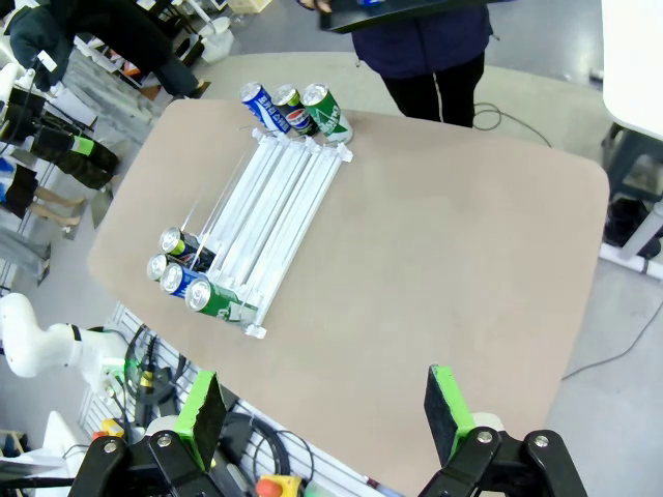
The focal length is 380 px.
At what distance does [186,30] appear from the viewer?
2.733m

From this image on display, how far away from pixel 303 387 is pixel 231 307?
17.5 cm

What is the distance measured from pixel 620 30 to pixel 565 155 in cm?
43.1

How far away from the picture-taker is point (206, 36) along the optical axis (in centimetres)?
257.3

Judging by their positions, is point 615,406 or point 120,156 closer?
point 615,406

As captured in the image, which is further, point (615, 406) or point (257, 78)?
point (257, 78)

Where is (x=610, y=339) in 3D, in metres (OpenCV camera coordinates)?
(1.043, 0.299, 1.119)

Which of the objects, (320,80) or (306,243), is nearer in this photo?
(306,243)

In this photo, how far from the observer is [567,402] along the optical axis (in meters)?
1.117

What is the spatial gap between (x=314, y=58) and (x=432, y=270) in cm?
209.6

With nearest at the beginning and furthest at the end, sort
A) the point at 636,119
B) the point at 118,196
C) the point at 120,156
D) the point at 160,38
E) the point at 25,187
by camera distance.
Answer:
the point at 636,119 < the point at 118,196 < the point at 160,38 < the point at 25,187 < the point at 120,156

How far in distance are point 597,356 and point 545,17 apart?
6.153 feet

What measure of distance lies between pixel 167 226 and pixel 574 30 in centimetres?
225.9

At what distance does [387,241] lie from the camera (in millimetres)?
611

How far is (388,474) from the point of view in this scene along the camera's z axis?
0.490 meters

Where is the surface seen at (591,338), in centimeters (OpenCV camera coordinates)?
(96.4, 29.4, 115.4)

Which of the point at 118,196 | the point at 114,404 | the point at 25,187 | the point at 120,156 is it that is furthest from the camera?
the point at 120,156

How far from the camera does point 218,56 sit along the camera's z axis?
8.633 ft

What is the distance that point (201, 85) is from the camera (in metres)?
2.572

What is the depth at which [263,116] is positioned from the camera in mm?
729

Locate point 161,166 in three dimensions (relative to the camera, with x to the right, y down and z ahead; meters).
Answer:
(-0.473, -0.257, 0.946)

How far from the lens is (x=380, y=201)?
0.639m

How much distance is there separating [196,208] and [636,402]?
1.590 meters
